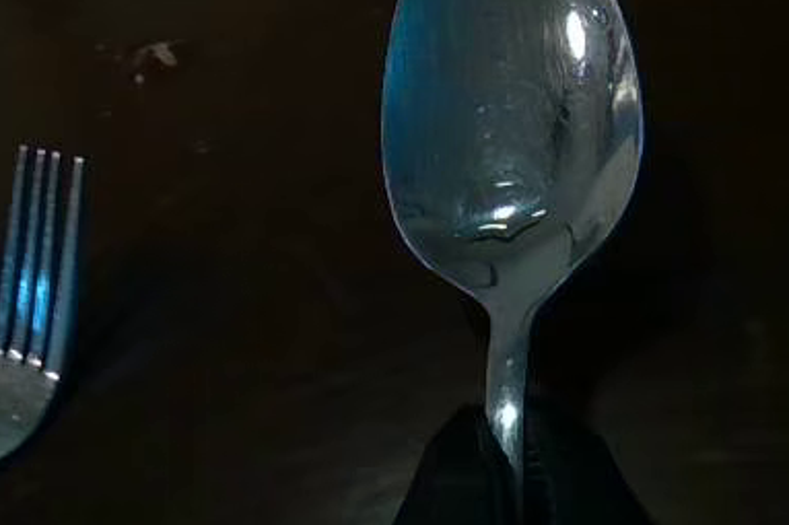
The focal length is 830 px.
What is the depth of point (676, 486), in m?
0.111
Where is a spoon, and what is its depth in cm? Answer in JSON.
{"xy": [511, 89], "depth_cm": 12.2}
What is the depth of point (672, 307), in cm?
12.4
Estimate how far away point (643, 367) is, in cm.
12.1
